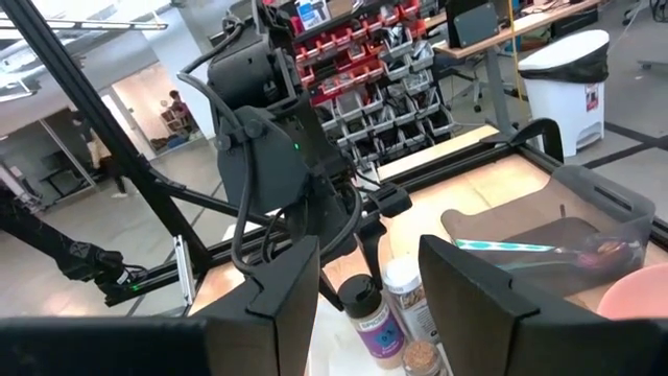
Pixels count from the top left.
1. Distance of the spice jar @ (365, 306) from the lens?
around 0.347 metres
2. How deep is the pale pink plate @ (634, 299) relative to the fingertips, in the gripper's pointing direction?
around 0.152 metres
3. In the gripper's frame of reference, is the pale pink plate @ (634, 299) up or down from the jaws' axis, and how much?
down: 0.142 metres
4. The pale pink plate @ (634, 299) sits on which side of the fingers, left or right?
right
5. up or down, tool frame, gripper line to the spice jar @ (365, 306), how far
down: 0.179 metres
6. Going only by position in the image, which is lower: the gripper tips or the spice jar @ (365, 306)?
the spice jar @ (365, 306)
